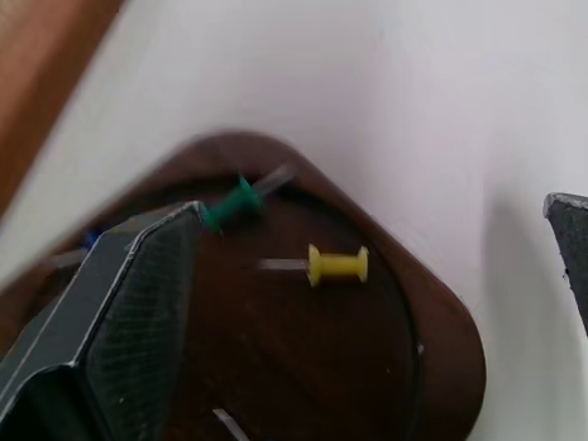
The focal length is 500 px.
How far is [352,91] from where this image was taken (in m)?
0.143

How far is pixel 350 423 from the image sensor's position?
102mm

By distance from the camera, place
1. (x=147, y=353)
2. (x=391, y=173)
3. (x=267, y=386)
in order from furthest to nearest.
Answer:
(x=391, y=173), (x=267, y=386), (x=147, y=353)

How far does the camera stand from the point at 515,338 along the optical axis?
107 millimetres

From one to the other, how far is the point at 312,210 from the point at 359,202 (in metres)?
0.012

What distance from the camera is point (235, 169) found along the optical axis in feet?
0.430

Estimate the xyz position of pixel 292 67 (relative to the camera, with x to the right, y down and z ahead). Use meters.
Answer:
(0.000, -0.046, 0.149)

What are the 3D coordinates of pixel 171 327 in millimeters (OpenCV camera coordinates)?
(-20, 18, 83)

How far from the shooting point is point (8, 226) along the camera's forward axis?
0.420 feet

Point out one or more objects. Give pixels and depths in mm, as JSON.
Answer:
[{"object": "yellow pushpin", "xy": [336, 265], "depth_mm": 113}, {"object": "dark brown tray", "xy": [334, 372], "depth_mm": 107}]

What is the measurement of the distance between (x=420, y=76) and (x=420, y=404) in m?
0.092

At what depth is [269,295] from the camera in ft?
0.377

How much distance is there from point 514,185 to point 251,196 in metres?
0.068

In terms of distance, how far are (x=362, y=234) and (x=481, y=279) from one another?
1.16 inches

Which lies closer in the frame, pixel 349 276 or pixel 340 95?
pixel 349 276

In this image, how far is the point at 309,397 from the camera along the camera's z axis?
0.346ft

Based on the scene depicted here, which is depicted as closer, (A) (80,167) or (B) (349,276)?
(B) (349,276)

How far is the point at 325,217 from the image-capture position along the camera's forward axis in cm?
12.2
